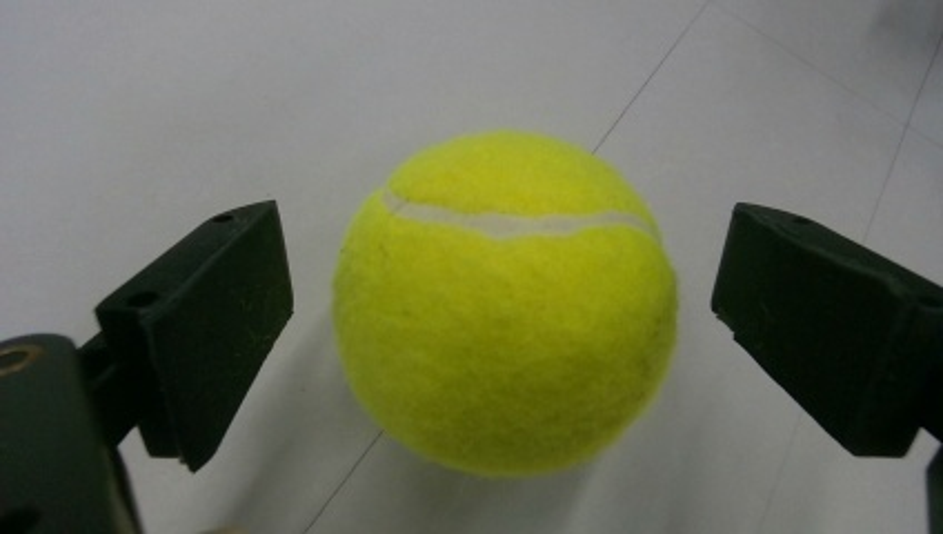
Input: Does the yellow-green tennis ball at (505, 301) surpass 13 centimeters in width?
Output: no
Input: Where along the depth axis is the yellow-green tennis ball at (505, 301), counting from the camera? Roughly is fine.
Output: roughly 3 inches
